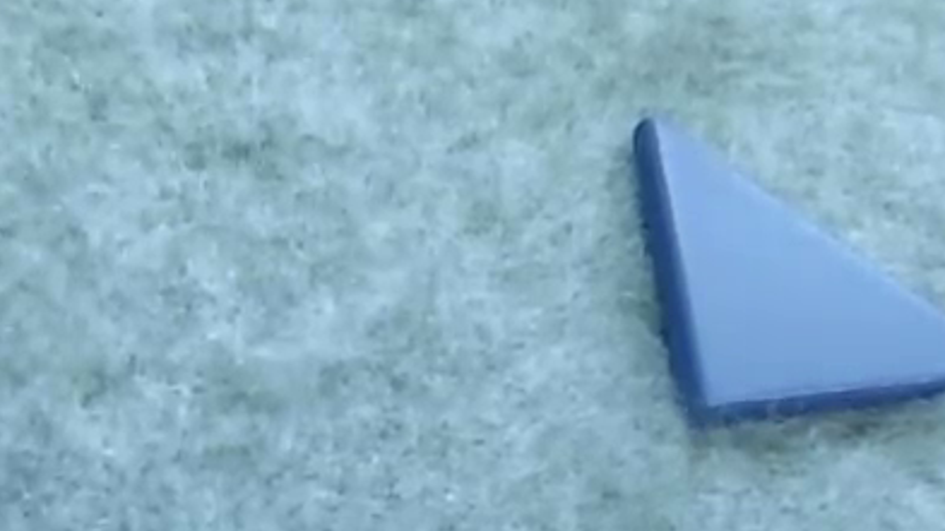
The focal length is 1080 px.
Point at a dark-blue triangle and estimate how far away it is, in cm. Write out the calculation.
Pixel: (770, 294)
Edges: (710, 426), (835, 241)
Span in pixels = √((835 - 710)² + (426 - 241)²) = 223 px
Physical span ≈ 3.3 cm
Distance = focal length · physical span / span in pixels = 1080 · 3.3 / 223 = 16.0 cm
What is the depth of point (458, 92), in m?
0.170
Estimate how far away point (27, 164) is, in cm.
16.1
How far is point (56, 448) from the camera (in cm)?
15.0
